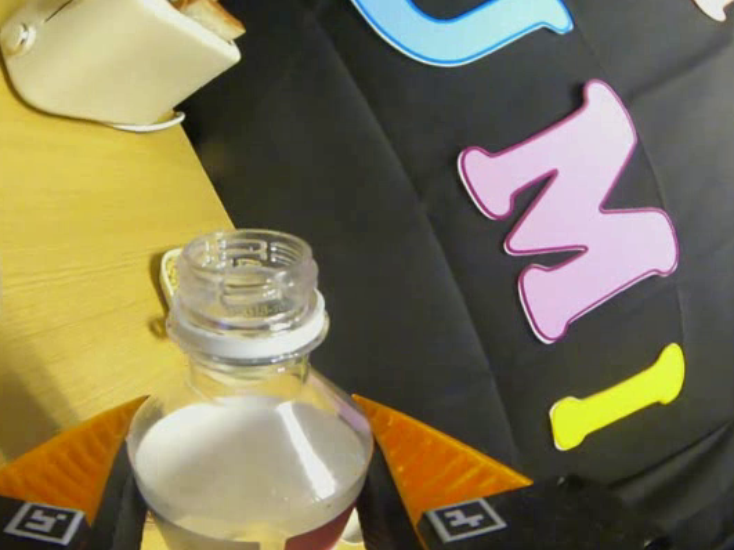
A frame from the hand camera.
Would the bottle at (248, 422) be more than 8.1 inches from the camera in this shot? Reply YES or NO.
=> NO
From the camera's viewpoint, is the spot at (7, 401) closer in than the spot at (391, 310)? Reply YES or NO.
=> YES
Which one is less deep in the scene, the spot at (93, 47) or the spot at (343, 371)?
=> Pretty sure it's the spot at (93, 47).
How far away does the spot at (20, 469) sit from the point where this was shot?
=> Somewhere near 3.0 inches.
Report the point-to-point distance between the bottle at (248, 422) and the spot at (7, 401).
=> approx 7.4 inches
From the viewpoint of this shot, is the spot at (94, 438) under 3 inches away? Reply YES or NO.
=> NO
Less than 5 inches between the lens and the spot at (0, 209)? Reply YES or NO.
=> NO
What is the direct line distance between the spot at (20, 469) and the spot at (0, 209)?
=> Roughly 10.3 inches in a straight line.
